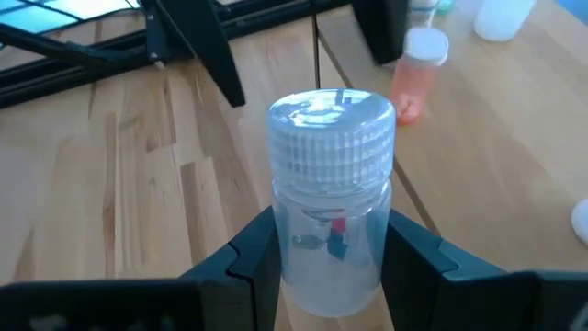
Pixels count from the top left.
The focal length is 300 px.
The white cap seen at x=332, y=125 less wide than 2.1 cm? no
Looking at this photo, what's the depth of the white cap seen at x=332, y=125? 7.3 cm
